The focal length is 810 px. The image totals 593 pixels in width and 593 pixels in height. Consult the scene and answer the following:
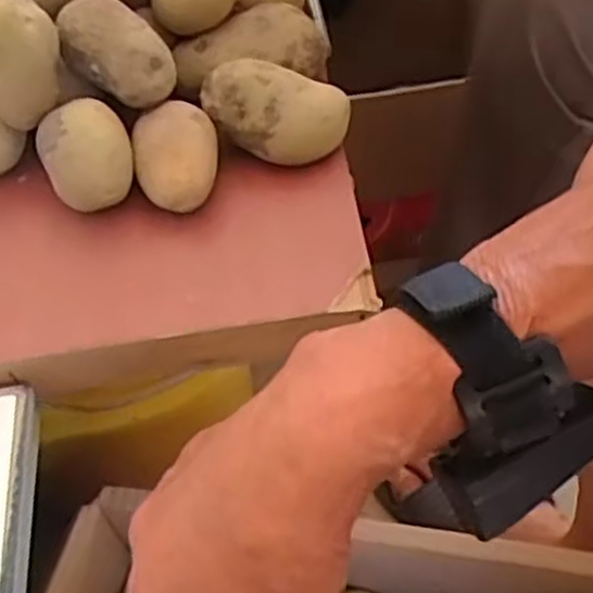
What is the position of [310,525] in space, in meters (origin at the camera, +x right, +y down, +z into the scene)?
(0.004, 0.073, 0.260)

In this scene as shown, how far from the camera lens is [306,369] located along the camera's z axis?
0.273 m

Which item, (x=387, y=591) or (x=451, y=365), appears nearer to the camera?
(x=451, y=365)

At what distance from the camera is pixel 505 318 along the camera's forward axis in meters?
0.260

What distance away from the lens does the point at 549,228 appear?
27.4 centimetres

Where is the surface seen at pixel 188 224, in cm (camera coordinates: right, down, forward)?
(-5.9, -4.0, 44.3)

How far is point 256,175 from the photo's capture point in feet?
1.526

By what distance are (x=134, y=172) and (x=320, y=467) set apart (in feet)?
0.798

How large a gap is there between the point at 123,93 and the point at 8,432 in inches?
7.42

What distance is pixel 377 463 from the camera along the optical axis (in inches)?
10.03

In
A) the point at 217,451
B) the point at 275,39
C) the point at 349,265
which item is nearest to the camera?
the point at 217,451

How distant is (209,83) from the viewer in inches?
17.74

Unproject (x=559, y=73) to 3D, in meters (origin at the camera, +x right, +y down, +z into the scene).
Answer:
(0.165, -0.140, 0.504)

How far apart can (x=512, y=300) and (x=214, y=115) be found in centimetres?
24.5

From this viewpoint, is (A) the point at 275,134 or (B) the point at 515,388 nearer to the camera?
(B) the point at 515,388

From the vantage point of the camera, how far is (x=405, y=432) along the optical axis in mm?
255

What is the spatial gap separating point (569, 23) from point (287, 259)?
0.226 meters

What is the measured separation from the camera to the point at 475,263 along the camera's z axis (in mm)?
279

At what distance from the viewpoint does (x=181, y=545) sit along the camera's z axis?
280 millimetres

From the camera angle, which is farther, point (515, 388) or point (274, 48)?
point (274, 48)

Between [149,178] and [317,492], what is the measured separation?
23.5 centimetres

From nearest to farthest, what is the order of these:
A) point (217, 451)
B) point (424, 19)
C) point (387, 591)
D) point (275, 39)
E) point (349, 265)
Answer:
1. point (217, 451)
2. point (349, 265)
3. point (275, 39)
4. point (387, 591)
5. point (424, 19)

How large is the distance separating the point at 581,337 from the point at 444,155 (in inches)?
21.20
